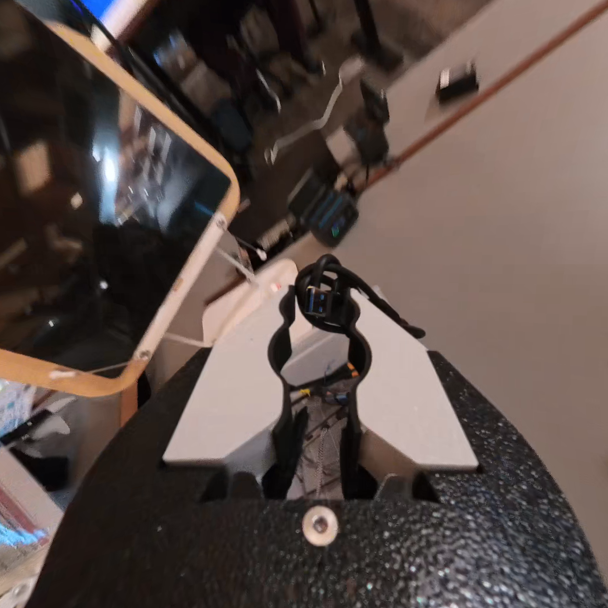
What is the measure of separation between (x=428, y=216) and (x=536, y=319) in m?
0.199

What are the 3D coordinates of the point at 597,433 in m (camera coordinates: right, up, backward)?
(0.269, -0.119, -0.251)

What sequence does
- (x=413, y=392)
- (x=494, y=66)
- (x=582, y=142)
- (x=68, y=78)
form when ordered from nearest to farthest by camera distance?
(x=413, y=392), (x=68, y=78), (x=582, y=142), (x=494, y=66)

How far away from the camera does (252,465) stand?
0.220ft

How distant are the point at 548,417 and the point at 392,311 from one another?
0.239m

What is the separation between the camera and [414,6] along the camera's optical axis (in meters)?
1.763

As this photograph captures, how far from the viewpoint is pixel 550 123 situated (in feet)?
1.266

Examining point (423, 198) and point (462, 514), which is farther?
point (423, 198)

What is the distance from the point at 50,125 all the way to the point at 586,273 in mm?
560

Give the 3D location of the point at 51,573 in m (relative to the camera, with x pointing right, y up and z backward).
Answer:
(-0.040, -0.043, -0.047)

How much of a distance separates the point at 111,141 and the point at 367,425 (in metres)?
0.395

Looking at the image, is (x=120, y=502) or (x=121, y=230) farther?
(x=121, y=230)

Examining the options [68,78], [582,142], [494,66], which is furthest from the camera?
[494,66]

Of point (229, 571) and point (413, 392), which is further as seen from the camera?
point (413, 392)

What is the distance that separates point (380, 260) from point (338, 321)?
32.4 centimetres

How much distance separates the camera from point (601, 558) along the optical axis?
221mm

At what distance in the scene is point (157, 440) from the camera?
2.63 inches

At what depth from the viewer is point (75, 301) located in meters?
0.340

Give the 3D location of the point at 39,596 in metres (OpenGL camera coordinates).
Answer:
(-0.040, -0.045, -0.044)

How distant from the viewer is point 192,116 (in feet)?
5.858

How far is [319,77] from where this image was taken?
2.016m

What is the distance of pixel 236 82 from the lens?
187.4 centimetres

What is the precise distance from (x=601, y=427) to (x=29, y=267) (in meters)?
0.573
